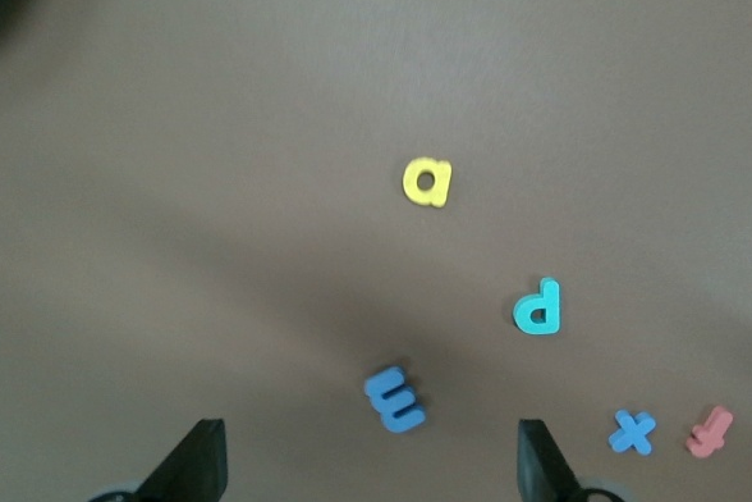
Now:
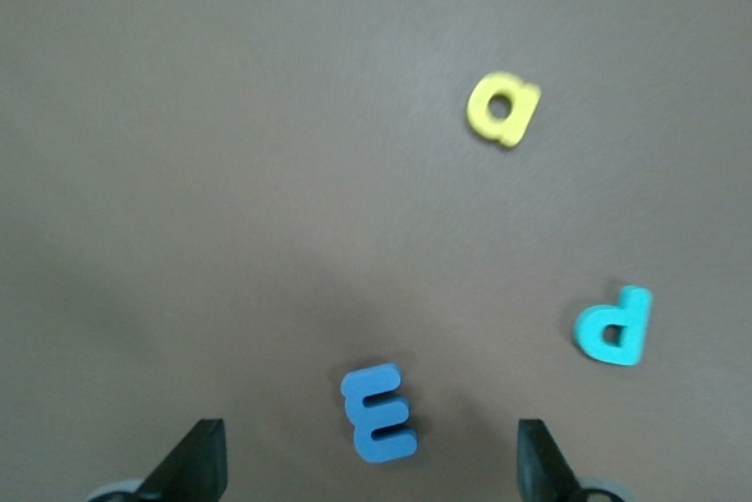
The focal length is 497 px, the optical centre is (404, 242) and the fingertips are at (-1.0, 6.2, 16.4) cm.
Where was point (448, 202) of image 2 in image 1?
[405, 252]
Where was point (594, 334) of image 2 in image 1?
[526, 318]
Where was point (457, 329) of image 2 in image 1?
[433, 334]
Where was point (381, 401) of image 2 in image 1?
[394, 393]
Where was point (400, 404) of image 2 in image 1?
[407, 392]
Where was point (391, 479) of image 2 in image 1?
[412, 439]
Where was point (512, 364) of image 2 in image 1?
[475, 348]
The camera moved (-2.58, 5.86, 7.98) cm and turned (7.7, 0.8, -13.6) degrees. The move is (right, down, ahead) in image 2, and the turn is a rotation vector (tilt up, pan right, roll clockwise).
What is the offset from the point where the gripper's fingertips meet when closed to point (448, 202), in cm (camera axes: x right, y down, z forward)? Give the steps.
Same point in image 1: (405, 252)
Lens distortion: small
Corrected for the turn = (405, 252) rotated by (-7.7, -0.8, 13.6) degrees = (388, 318)
Shift in y = 318 − 202 = 116 px
Pixels from centre = 318 − 242 = 76 px
Depth = (focal length × move down − pixels from centre × move ahead) / shift = (497 × 5.86 − 76 × 7.98) / 116 = (2912.42 − 606.48) / 116 = 2305.94 / 116 = 19.9 cm
Right of the camera = (x − centre x) × depth / focal length = (448 − 404) × 19.9 / 497 = 1.8 cm
Down from the camera = (y − centre y) × depth / focal length = (202 − 242) × 19.9 / 497 = -1.6 cm
Offset = (right, down, depth) − fingertips = (1.8, -1.6, 19.9) − (-1.0, 6.2, 16.4) = (2.8, -7.8, 3.5) cm
Is that point where the fingertips would close? no
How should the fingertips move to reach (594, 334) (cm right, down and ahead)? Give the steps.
Same point in image 1: (526, 318)
Lens distortion: small
Corrected for the turn = (526, 318) rotated by (-7.7, -0.8, 13.6) degrees = (493, 414)
Shift in x = 493 − 594 = -101 px
Pixels from centre = 493 − 404 = 89 px
Depth = (focal length × move right − pixels from centre × move ahead) / shift = (497 × (-2.58) − 89 × 7.98) / (-101) = (-1282.26 − 710.22) / (-101) = -1992.48 / (-101) = 19.7 cm
Right of the camera = (x − centre x) × depth / focal length = (594 − 404) × 19.7 / 497 = 7.5 cm
Down from the camera = (y − centre y) × depth / focal length = (334 − 242) × 19.7 / 497 = 3.6 cm
Offset = (right, down, depth) − fingertips = (7.5, 3.6, 19.7) − (-1.0, 6.2, 16.4) = (8.5, -2.6, 3.3) cm
Is that point where the fingertips would close? no
